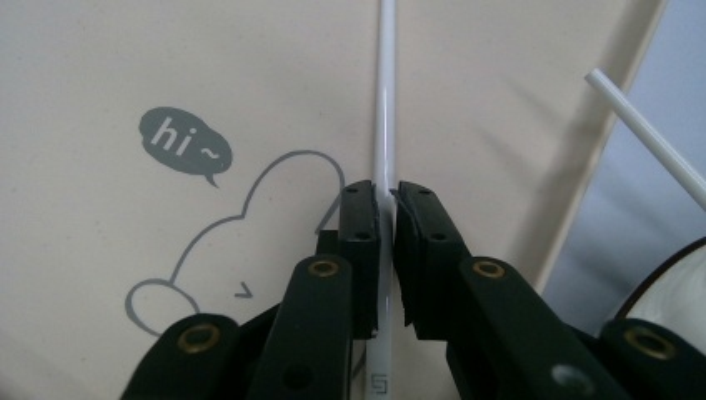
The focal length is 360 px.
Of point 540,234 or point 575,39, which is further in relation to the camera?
point 575,39

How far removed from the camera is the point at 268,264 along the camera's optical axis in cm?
10.8

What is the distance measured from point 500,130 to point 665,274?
0.06 meters

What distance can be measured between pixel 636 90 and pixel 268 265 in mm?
153

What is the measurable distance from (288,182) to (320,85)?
0.119 feet

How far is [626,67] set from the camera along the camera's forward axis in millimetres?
136

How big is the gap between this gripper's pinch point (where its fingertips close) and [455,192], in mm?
28

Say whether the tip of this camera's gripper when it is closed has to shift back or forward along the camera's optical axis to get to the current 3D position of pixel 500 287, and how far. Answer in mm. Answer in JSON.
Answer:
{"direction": "back", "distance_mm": 47}

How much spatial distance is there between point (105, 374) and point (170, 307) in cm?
2.3

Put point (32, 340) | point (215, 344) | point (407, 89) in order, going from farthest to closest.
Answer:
point (407, 89), point (32, 340), point (215, 344)

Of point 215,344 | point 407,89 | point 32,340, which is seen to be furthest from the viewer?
point 407,89

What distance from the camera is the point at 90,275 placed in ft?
0.33

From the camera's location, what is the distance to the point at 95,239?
0.10m

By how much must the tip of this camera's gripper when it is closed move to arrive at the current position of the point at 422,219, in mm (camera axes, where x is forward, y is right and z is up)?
(-31, 7, 2)

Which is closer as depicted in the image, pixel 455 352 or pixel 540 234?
pixel 455 352

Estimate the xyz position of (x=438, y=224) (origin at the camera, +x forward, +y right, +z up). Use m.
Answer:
(0.080, 0.019, -0.005)

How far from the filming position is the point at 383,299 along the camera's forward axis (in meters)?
0.09

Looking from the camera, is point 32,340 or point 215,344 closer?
point 215,344

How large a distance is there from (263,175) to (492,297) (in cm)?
7.7

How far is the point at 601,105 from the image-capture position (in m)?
0.13

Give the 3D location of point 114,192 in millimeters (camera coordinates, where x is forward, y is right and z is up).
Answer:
(108, -72, 2)

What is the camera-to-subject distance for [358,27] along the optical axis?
0.433ft

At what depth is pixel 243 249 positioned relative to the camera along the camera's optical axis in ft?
0.35

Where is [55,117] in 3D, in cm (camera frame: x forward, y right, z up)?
(11.2, -9.3, 2.6)

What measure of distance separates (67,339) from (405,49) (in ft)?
0.45

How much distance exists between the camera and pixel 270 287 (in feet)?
0.35

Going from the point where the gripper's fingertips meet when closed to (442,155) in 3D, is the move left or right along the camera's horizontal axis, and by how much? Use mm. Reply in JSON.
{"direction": "right", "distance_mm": 21}
